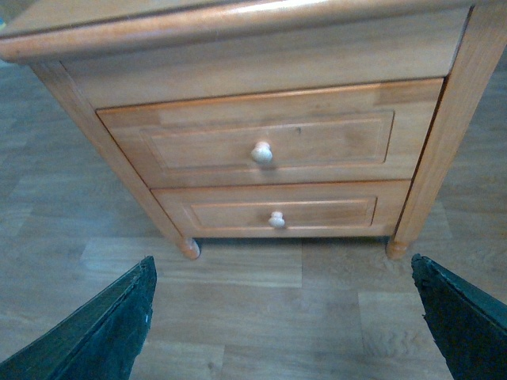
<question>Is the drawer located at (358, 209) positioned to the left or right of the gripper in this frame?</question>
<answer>My answer: right.</answer>
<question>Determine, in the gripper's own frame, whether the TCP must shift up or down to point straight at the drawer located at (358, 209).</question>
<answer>It's down.</answer>
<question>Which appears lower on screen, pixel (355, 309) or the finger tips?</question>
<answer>In the photo, pixel (355, 309) appears lower than the finger tips.</answer>
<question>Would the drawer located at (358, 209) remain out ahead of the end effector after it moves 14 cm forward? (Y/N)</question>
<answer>Y</answer>
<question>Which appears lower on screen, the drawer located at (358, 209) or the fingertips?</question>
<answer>The fingertips are lower in the photo.</answer>
